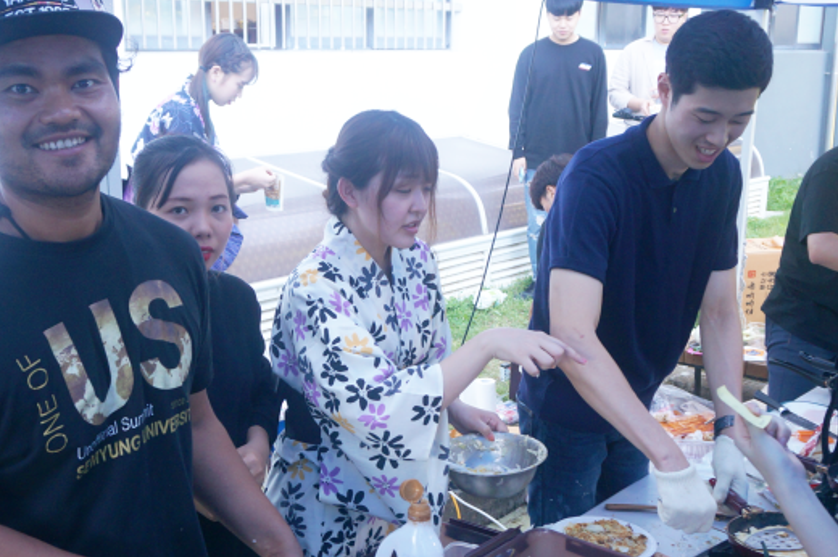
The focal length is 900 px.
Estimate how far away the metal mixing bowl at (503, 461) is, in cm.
331.6
